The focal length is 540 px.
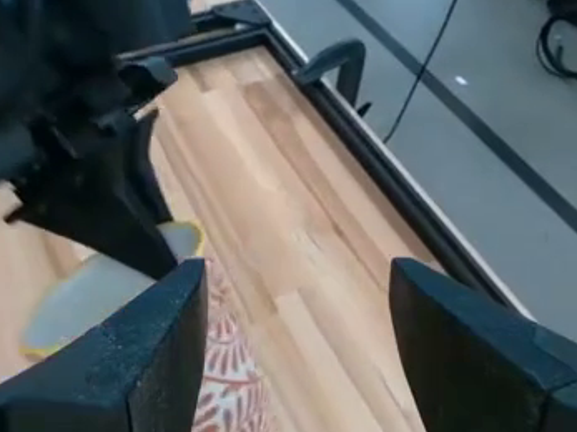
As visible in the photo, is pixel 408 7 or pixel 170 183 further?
pixel 408 7

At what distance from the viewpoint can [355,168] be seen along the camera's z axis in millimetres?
568

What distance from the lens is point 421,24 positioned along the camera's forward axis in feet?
7.503

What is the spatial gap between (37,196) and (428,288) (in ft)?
0.598

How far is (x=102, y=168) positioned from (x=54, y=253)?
0.958 feet

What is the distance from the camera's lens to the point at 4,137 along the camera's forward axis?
6.51 inches

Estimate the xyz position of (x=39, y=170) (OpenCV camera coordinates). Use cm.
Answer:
(-10.1, -1.8, 21.2)

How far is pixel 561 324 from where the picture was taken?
145.6cm

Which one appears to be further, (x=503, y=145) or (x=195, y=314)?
(x=503, y=145)

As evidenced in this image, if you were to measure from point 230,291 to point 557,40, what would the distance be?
221.3 cm

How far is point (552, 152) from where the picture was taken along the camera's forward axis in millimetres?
1845

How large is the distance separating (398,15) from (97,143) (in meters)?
2.323

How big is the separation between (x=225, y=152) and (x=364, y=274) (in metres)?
0.195

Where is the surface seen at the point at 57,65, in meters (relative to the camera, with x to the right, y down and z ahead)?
(-0.092, -0.060, 0.206)

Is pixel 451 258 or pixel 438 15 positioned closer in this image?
pixel 451 258

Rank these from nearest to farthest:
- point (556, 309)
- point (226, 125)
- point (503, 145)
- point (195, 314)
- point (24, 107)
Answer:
point (195, 314) < point (24, 107) < point (226, 125) < point (556, 309) < point (503, 145)

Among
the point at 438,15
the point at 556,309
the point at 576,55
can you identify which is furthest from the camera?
the point at 438,15

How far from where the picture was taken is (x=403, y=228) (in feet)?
1.729

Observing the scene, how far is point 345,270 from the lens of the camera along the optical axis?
1.618 feet

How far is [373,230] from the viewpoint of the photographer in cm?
52.4

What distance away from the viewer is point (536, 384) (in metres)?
0.064

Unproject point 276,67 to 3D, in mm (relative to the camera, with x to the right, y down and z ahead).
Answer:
(-15, -184, 660)

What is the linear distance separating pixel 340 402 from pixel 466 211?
4.390 feet
